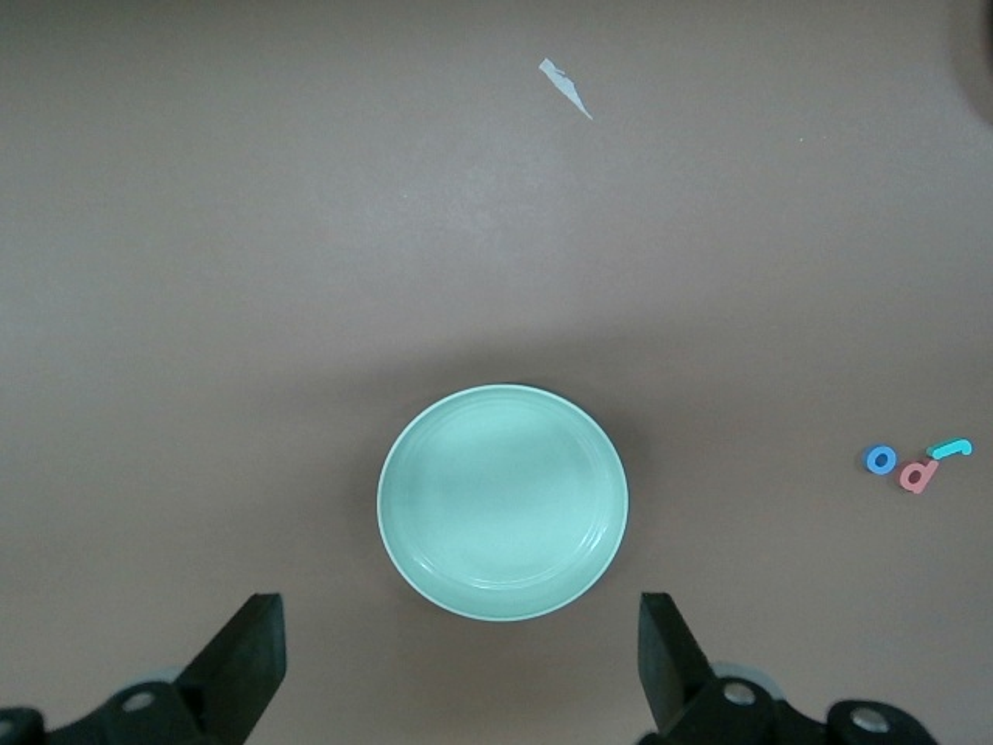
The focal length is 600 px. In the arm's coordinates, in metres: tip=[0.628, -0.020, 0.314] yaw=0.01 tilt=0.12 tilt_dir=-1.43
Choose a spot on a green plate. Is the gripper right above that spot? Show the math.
Green plate: at (505, 488)
Where the gripper would land: (481, 373)
Error right in the image ≈ 0.017 m
Error up in the image ≈ -0.094 m
Image right, in the arm's axes = (cos(yaw), sin(yaw)) = (cos(0.01), sin(0.01)) = (1.000, 0.010)
Image up, in the arm's axes = (-sin(yaw), cos(yaw)) = (-0.010, 1.000)
Move = error right · image right + error up · image up = 0.017 · (1.000, 0.010) + (-0.094) · (-0.010, 1.000) = (0.018, -0.094) m
Goal = tip + move = (0.628, -0.020) + (0.018, -0.094) = (0.646, -0.114) m
Length of the move = √(0.018² + (-0.094)²) = 0.096 m
Lined up (within 0.02 m)? 0.096 ≥ 0.02, so no
